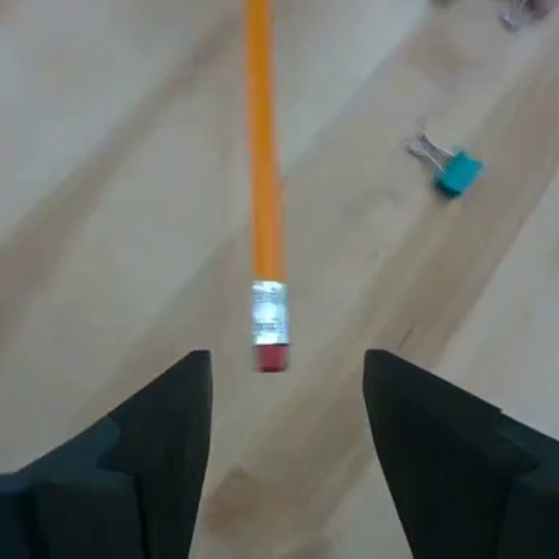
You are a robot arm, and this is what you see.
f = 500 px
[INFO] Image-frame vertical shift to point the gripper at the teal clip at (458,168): Up.
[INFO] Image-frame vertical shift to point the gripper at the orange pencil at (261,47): Up.
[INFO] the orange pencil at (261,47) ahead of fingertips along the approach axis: 8.1cm.
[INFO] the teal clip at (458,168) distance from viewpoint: 17.1cm.
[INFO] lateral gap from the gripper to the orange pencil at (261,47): 0.5cm to the left.
